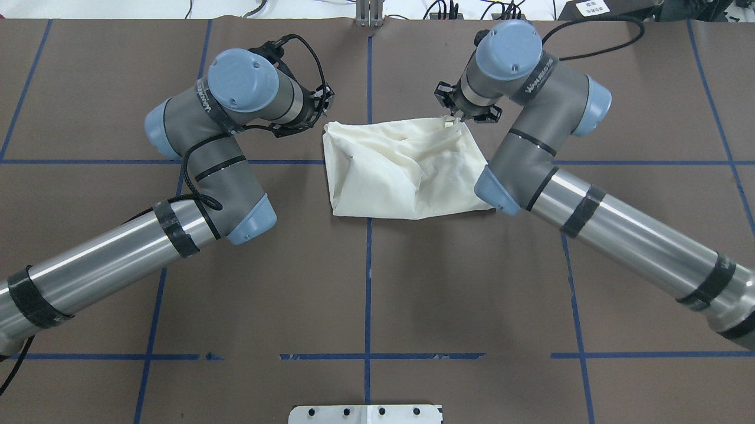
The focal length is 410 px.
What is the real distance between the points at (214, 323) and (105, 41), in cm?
75.7
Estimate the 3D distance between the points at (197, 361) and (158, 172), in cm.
41.1
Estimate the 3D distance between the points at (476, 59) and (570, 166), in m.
0.448
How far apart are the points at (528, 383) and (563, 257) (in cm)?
25.3
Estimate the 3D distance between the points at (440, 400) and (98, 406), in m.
0.600
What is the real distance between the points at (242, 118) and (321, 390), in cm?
48.6
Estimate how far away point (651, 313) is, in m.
0.790
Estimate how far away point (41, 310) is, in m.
0.476
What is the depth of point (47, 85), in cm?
95.6
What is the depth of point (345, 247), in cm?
82.9
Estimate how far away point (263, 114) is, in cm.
56.5
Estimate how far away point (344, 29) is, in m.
1.023
